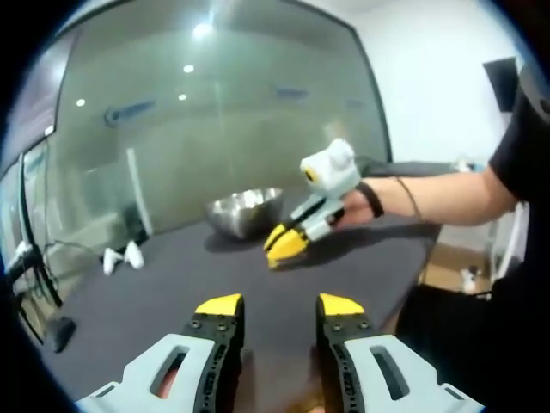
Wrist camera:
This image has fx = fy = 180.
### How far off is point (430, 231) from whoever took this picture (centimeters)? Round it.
27 cm

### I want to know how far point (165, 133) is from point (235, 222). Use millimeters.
540 mm

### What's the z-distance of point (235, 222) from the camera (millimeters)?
352 mm

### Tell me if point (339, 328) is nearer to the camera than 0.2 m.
yes

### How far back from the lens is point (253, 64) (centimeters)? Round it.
70 cm

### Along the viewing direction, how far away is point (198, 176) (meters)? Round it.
0.68 m

